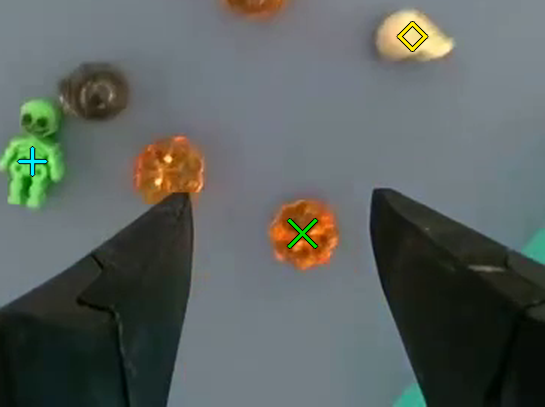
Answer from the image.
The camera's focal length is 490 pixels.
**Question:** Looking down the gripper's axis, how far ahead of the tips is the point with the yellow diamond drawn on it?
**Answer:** 60 millimeters.

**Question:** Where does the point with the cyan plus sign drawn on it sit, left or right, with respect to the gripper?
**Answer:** Left.

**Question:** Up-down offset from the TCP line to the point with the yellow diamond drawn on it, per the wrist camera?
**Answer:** Up 32 millimeters.

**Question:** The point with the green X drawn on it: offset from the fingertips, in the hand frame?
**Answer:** Right 14 millimeters; down 34 millimeters; forward 50 millimeters.

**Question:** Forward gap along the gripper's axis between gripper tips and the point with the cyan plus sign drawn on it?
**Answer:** 42 millimeters.

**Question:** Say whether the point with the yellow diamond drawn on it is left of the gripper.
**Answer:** No.

